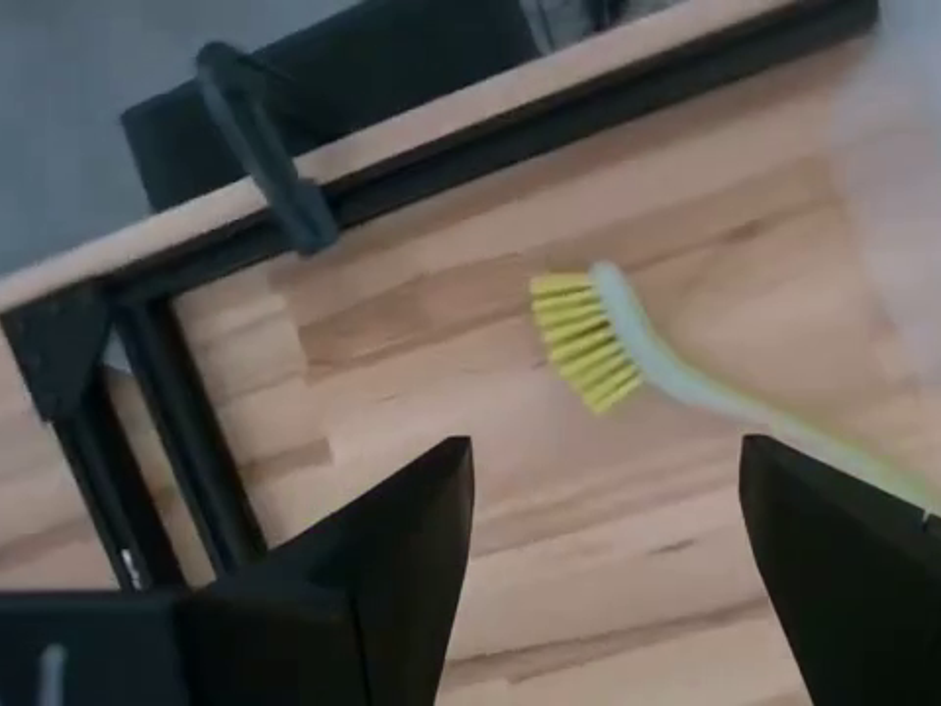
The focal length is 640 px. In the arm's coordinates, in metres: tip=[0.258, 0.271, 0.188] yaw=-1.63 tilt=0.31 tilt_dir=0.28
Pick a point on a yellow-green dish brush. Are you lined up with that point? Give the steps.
Yellow-green dish brush: pixel (612, 355)
Where the gripper would land: (620, 382)
Offset right in the picture ≈ -0.004 m
Offset up in the picture ≈ 0.012 m
Picture right, in the arm's axes = (cos(yaw), sin(yaw)) = (cos(-1.63), sin(-1.63)) = (-0.059, -0.998)
Picture up, in the arm's axes = (-sin(yaw), cos(yaw)) = (0.998, -0.059)
Move = offset right · picture right + offset up · picture up = -0.004 · (-0.059, -0.998) + 0.012 · (0.998, -0.059) = (0.012, 0.003) m
Goal = tip + move = (0.258, 0.271) + (0.012, 0.003) = (0.270, 0.274) m
Distance to move = √(0.012² + 0.003²) = 0.012 m
Lined up (within 0.02 m)? 0.012 < 0.02, so yes
